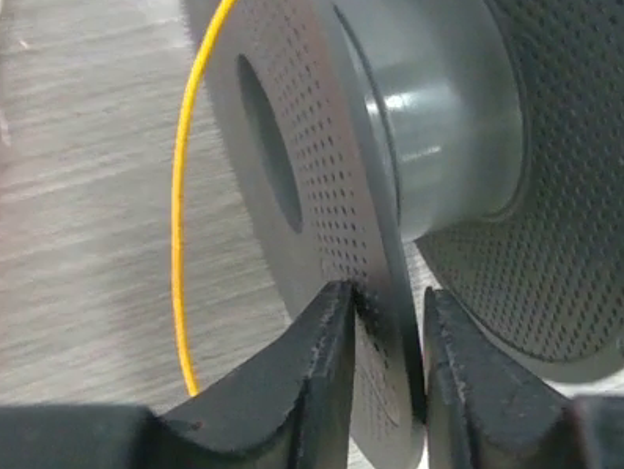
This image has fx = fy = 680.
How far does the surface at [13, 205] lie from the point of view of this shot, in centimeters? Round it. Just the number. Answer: 29
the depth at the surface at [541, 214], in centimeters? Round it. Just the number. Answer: 17
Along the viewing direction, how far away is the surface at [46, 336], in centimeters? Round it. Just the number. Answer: 28
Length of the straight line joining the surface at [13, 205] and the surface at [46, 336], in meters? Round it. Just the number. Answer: 0.05
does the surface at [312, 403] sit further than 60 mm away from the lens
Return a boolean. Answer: True
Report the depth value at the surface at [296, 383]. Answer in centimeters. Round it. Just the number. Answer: 9
